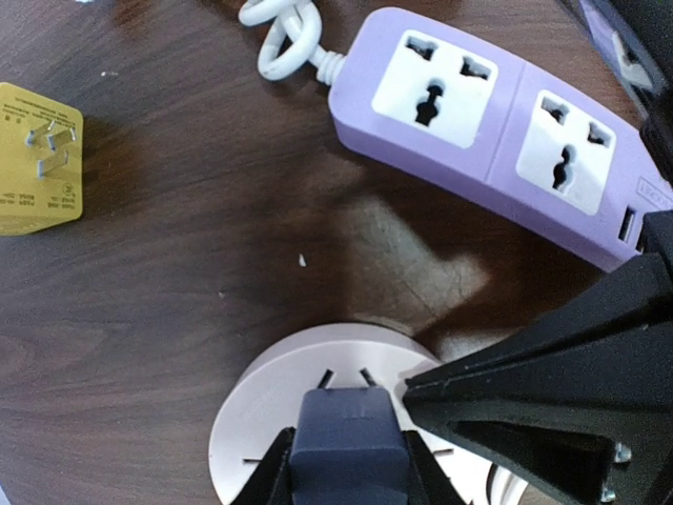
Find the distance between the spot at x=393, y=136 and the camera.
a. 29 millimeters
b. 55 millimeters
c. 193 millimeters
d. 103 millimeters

d. 103 millimeters

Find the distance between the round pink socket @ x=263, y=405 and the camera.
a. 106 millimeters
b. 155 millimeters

a. 106 millimeters

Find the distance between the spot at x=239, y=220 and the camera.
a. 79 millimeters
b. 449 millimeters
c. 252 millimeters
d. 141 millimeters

d. 141 millimeters

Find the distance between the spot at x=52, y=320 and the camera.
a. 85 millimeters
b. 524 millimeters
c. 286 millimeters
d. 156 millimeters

d. 156 millimeters

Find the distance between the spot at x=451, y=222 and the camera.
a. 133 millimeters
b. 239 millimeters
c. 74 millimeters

a. 133 millimeters

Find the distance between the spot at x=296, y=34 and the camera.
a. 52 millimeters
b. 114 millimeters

b. 114 millimeters

